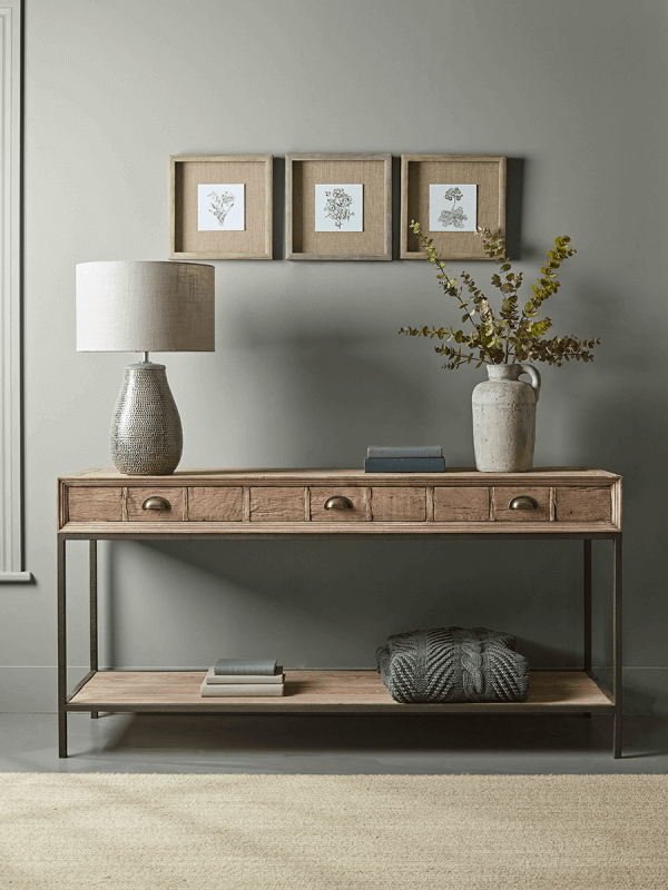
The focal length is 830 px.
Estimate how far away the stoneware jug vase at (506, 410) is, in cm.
249.6
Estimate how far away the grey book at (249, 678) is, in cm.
249.8
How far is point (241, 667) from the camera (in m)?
2.52
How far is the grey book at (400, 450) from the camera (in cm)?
246.3
